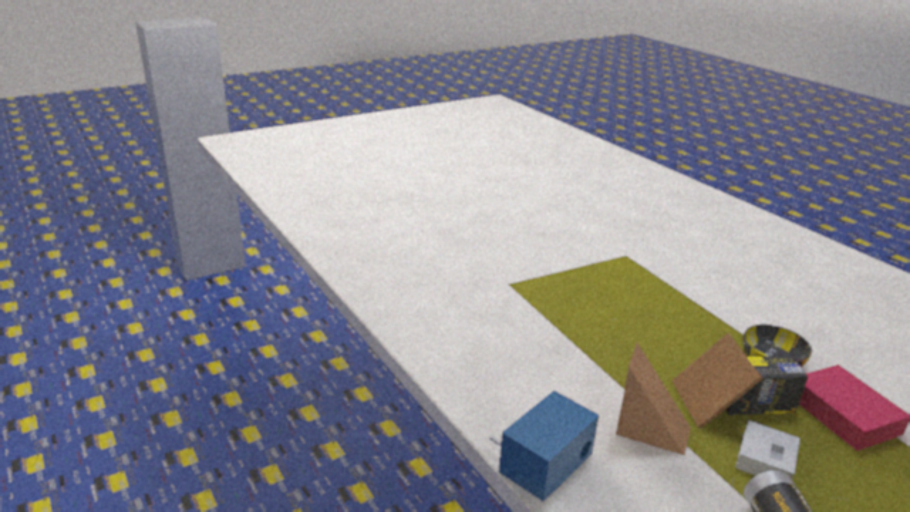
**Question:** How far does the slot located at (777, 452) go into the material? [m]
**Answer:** 0.009

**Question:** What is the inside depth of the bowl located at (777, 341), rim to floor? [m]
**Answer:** 0.025

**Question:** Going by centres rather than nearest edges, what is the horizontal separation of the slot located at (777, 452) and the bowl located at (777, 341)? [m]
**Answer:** 0.205

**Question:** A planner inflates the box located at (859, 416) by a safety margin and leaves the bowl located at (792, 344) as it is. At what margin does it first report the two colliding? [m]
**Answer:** 0.019

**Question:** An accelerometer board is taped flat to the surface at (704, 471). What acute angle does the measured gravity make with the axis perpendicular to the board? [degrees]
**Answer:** 0

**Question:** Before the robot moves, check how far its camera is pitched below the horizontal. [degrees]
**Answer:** 29

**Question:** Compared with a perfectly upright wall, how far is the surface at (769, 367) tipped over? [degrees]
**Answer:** 90

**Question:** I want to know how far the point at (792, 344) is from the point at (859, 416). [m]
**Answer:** 0.158

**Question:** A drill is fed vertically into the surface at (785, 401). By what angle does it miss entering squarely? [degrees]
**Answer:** 90

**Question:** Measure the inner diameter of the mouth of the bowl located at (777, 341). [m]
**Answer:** 0.081

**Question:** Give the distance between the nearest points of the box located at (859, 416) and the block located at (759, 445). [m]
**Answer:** 0.068

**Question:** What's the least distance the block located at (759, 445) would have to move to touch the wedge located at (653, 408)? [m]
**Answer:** 0.053

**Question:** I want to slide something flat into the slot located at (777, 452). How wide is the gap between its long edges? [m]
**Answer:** 0.014

